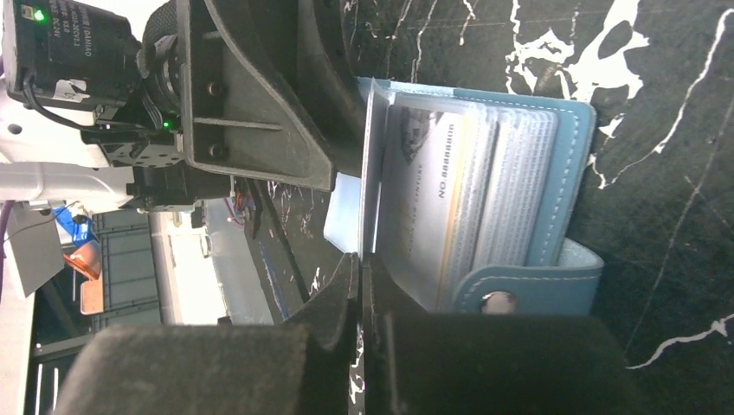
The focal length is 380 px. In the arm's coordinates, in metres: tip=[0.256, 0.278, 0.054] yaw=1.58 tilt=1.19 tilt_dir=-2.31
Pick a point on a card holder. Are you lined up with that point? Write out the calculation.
Card holder: at (554, 173)
Where the gripper would land if it went straight down: (444, 244)
Gap right in the image ≈ 0.056 m
Gap up in the image ≈ 0.036 m
Image right, in the arm's axes = (cos(yaw), sin(yaw)) = (cos(1.58), sin(1.58)) = (-0.009, 1.000)
Image up, in the arm's axes = (-sin(yaw), cos(yaw)) = (-1.000, -0.009)
Move = gap right × image right + gap up × image up = 0.056 × (-0.009, 1.000) + 0.036 × (-1.000, -0.009) = (-0.037, 0.056) m
Goal = tip + move = (0.256, 0.278) + (-0.037, 0.056) = (0.219, 0.334) m
Length of the move = √((-0.037)² + 0.056²) = 0.067 m
Lined up (within 0.02 m)? 0.067 ≥ 0.02, so no
